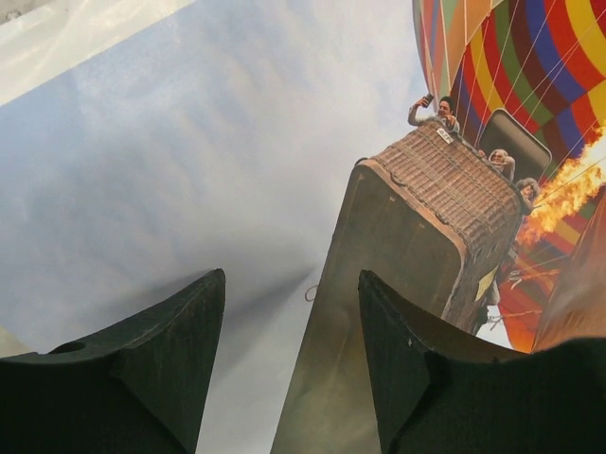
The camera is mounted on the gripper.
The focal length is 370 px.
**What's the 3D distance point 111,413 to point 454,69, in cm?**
approximately 19.2 cm

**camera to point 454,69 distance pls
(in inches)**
approximately 7.1 in

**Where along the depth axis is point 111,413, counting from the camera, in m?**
approximately 0.064 m

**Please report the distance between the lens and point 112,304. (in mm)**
approximately 135 mm

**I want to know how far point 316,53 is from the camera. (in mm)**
approximately 155 mm

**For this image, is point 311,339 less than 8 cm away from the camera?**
nope

